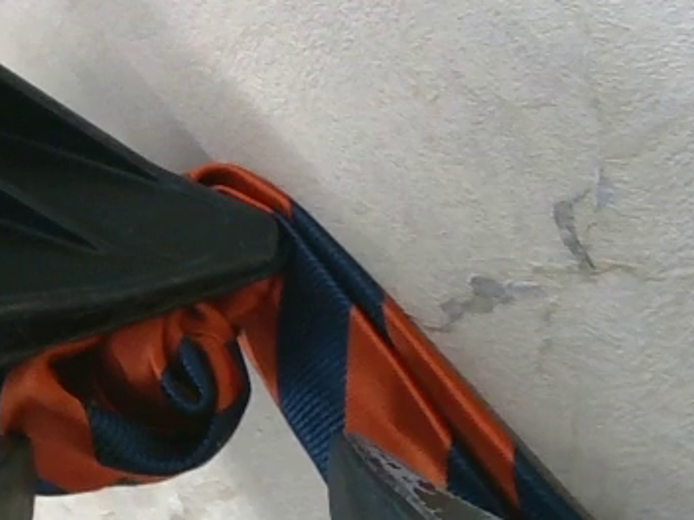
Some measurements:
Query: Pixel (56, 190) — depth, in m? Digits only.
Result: 0.151
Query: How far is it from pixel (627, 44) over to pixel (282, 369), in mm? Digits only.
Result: 93
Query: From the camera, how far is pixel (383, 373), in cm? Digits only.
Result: 16.3
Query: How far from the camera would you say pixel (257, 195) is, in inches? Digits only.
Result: 7.0
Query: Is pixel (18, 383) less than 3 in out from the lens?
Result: nope
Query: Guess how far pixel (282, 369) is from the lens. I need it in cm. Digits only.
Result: 18.2
